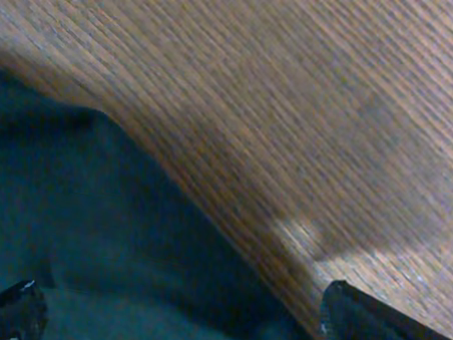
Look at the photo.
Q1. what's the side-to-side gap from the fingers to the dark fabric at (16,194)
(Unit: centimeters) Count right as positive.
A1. -5.9

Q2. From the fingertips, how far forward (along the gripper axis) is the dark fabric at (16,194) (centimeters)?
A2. 3.2

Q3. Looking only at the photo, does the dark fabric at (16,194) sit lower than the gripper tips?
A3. no

